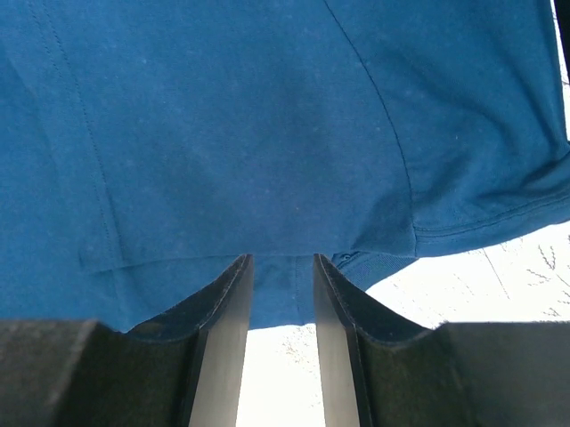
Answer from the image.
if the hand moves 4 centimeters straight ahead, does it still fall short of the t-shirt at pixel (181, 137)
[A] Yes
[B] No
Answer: A
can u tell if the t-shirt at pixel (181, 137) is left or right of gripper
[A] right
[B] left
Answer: B
